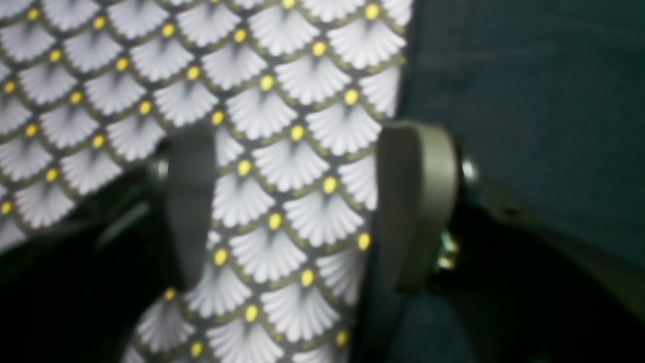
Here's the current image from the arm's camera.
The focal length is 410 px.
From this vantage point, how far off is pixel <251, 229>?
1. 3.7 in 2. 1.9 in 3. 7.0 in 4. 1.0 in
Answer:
3.
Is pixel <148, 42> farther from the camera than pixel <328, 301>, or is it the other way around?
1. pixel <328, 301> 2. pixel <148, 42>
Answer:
2.
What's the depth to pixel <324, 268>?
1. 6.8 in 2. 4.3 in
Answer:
1.
